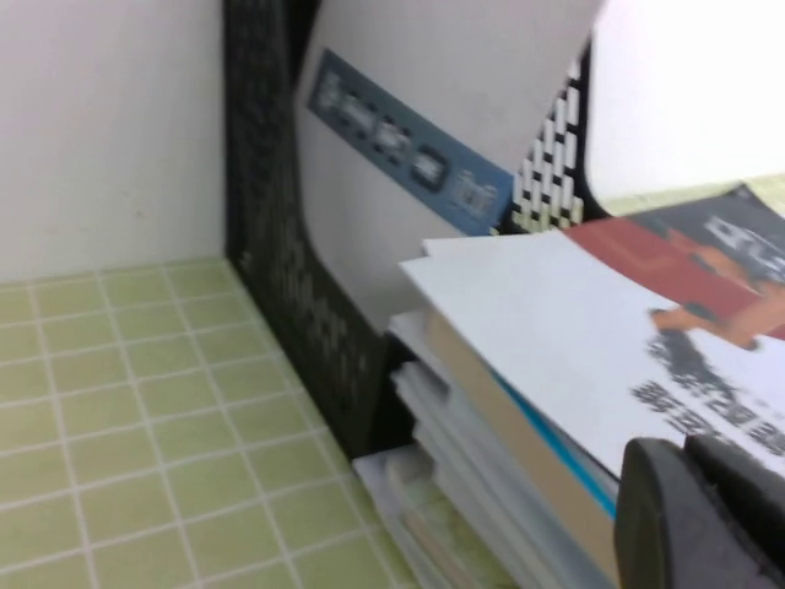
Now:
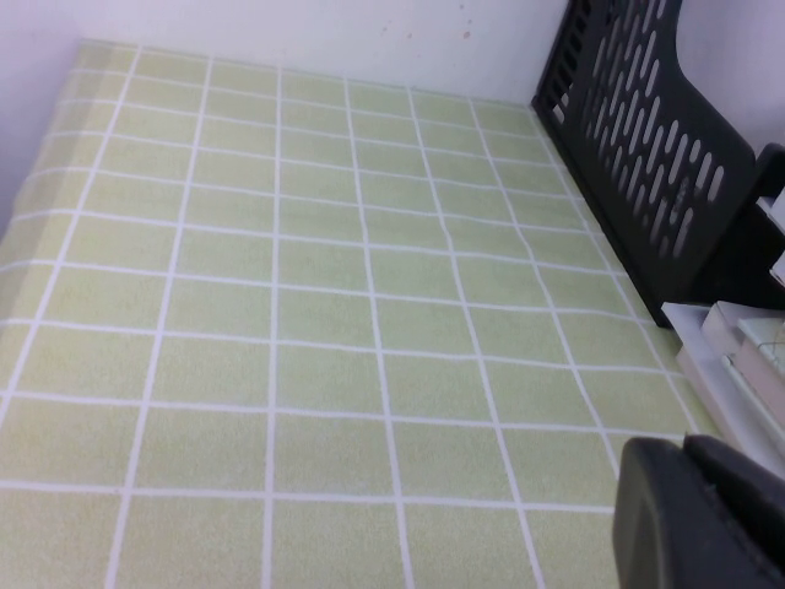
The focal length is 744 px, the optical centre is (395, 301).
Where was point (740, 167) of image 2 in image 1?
[373, 346]
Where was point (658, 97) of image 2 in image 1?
[308, 273]
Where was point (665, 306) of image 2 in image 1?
[355, 462]
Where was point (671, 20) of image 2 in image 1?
[300, 206]
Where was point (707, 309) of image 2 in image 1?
[384, 457]
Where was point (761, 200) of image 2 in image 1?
[392, 373]
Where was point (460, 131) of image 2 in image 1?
[157, 310]
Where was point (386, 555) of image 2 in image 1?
out of view
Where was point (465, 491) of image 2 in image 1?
out of view
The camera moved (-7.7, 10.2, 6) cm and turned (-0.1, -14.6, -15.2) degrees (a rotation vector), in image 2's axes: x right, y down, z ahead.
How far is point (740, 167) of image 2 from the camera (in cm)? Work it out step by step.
Same point in image 1: (373, 346)
Lens distortion: small
With the camera's turn undone = (373, 346) rotated by (0.1, 14.6, 15.2) degrees = (552, 364)
Shift in y = 364 - 167 = 197 px
Pixels from centre = 364 - 301 = 63 px
Depth = (focal length · move down - pixels from centre · move ahead) / shift = (744 · 10.2 - 63 · 6) / 197 = (7588.8 - 378) / 197 = 7210.8 / 197 = 36.6 cm
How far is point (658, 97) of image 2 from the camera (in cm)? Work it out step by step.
Same point in image 1: (308, 273)
Lens distortion: small
With the camera's turn undone = (308, 273) rotated by (0.1, 14.6, 15.2) degrees = (507, 275)
Shift in y = 275 - 97 = 178 px
Pixels from centre = 275 - 301 = -26 px
Depth = (focal length · move down - pixels from centre · move ahead) / shift = (744 · 10.2 - (-26) · 6) / 178 = (7588.8 - (-156)) / 178 = 7744.8 / 178 = 43.5 cm
